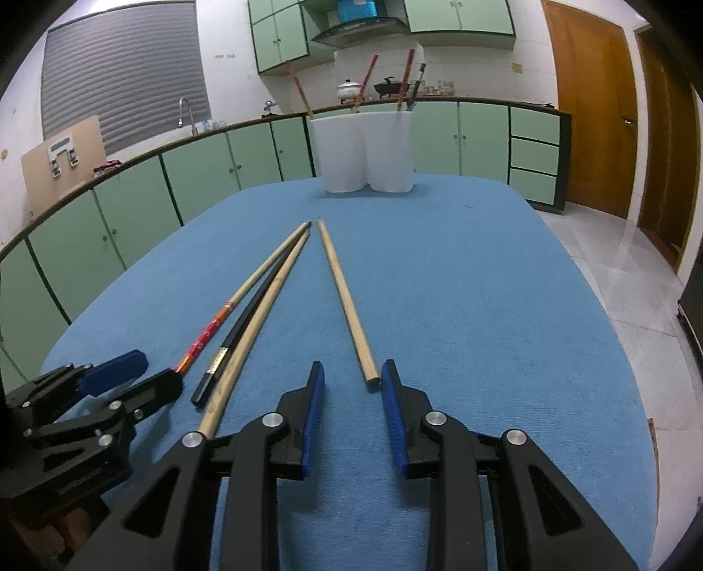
nearer item, the spot at pixel (376, 260) vs the separate wooden chopstick at (347, 303):
the separate wooden chopstick at (347, 303)
distance from the white twin holder at (367, 152) to the separate wooden chopstick at (347, 303):
27.7 cm
spatial distance the spot at pixel (244, 278) to the spot at pixel (538, 116):
199.4 cm
